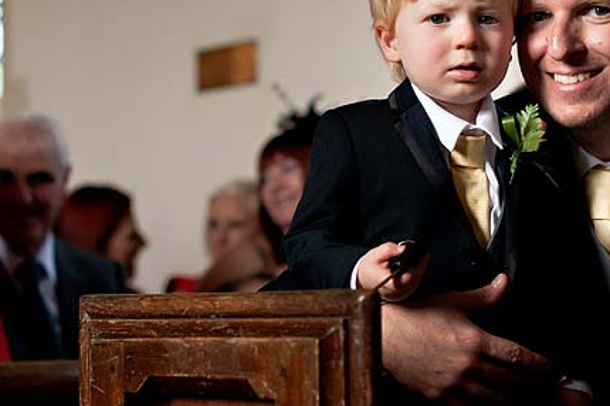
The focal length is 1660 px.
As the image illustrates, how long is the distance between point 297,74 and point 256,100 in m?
0.36

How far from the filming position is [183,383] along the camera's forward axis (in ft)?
8.63

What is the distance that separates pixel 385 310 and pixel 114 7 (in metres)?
7.05

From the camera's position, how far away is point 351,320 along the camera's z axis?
2.46m

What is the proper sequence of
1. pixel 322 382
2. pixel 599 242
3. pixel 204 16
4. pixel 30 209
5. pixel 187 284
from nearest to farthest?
1. pixel 322 382
2. pixel 599 242
3. pixel 30 209
4. pixel 187 284
5. pixel 204 16

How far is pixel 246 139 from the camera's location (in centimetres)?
876

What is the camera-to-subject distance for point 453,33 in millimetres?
2846

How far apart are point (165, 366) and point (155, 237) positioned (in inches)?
264

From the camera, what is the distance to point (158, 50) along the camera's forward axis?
9.31 meters

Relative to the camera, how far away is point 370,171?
286cm

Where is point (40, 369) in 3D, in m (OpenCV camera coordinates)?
(-0.67, 0.42, 4.18)

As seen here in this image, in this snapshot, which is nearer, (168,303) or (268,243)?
(168,303)

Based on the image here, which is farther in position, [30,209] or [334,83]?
[334,83]

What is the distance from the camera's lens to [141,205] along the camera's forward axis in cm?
941

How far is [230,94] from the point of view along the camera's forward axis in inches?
348

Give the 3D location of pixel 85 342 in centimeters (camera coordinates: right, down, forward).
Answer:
(-36, 23, 270)

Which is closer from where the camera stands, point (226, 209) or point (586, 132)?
point (586, 132)

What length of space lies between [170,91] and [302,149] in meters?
3.52

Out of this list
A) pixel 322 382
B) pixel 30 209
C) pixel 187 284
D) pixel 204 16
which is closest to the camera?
pixel 322 382

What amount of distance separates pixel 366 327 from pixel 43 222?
366 centimetres

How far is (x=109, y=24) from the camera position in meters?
9.63

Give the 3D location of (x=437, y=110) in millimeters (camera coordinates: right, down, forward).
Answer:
(231, -162, 2897)

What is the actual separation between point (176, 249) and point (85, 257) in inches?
125
